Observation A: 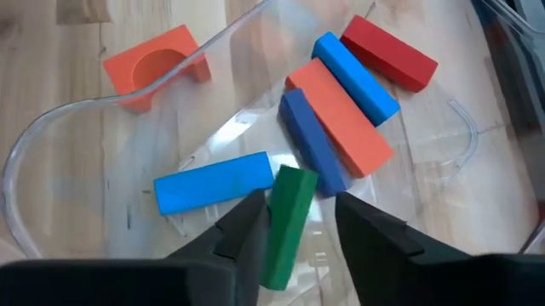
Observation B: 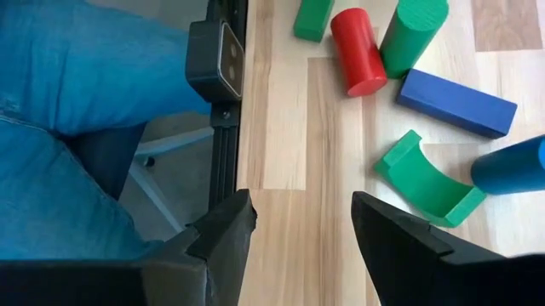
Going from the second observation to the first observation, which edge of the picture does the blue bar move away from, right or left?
right
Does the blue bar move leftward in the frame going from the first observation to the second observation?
no
